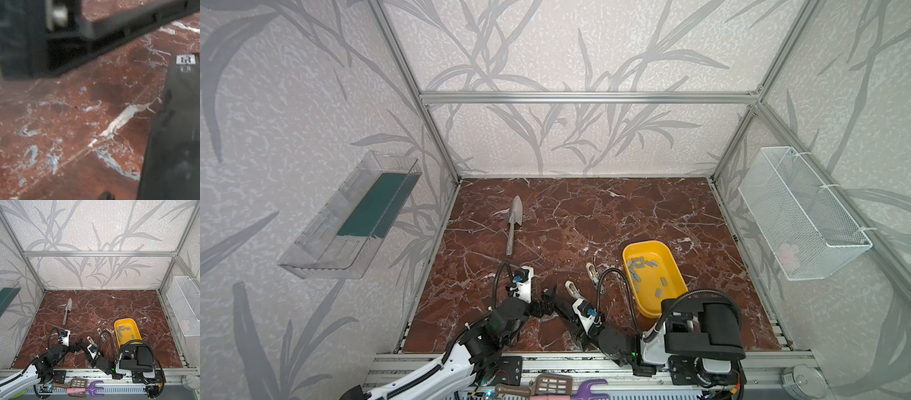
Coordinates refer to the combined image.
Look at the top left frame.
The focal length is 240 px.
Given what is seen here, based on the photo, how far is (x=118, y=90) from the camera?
218 mm

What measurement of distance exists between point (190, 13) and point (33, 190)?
5.79 inches

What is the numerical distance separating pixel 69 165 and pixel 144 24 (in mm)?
122

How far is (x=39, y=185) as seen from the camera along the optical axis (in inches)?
7.32

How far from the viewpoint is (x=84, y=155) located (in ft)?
0.61

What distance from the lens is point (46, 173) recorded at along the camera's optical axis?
0.19 metres

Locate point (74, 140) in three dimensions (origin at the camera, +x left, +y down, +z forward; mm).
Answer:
(16, 27, 200)

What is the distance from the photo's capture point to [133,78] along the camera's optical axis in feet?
0.73

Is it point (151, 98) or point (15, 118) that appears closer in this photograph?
point (151, 98)

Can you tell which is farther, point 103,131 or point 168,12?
point 103,131

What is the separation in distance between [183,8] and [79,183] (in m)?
0.13

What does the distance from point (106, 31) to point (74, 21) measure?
0.036 ft

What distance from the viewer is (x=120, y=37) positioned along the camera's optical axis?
0.09 meters

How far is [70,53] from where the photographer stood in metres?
0.09

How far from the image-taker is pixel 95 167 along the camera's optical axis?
0.587 feet

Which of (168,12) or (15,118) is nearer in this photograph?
(168,12)

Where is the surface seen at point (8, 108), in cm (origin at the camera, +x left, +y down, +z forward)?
(7.5, 0.5, 24.9)
